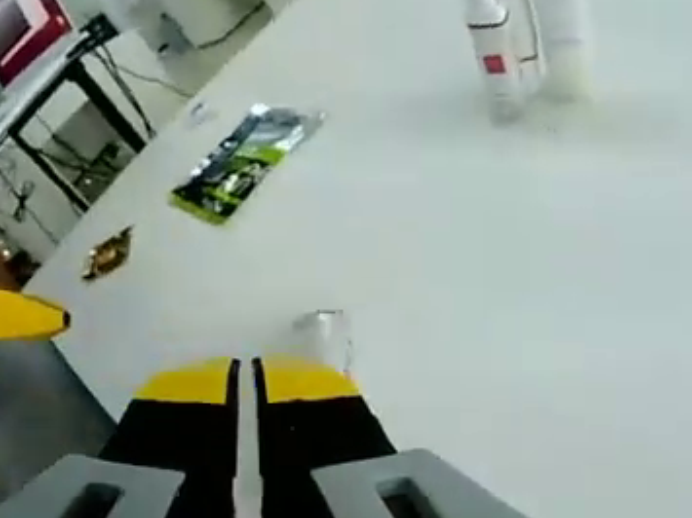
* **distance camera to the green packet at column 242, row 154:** 40.6 cm
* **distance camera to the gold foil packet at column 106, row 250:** 39.3 cm
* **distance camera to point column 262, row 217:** 33.8 cm
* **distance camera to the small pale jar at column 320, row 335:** 24.7 cm
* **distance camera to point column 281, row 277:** 28.9 cm
